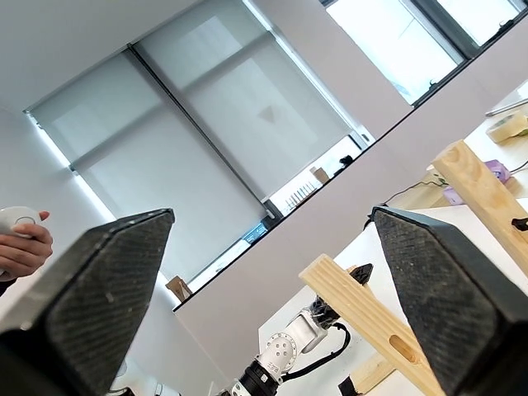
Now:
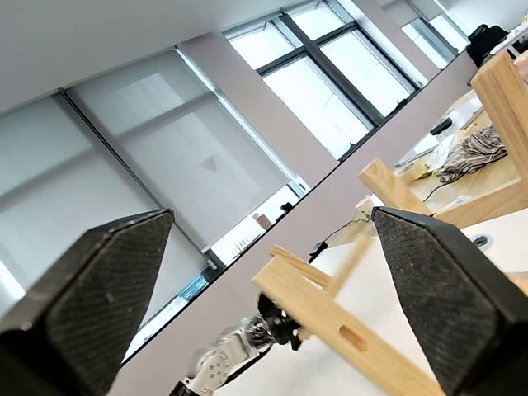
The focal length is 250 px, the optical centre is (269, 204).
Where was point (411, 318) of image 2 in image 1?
on the gripper
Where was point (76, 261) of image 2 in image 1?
on the gripper
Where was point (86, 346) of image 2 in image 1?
on the gripper
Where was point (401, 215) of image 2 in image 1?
on the gripper
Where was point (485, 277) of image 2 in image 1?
on the gripper
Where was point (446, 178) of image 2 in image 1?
out of view
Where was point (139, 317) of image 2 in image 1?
on the gripper
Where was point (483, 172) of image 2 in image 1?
out of view
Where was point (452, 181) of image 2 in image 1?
out of view
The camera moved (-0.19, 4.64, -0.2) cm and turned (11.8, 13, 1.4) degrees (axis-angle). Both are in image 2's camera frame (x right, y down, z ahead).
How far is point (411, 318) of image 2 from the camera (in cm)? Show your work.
In image 1: it moves with the camera, so can't triangulate
Depth by eye ≈ 7.7 cm
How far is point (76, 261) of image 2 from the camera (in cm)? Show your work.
In image 1: it moves with the camera, so can't triangulate
Depth by eye ≈ 5.8 cm
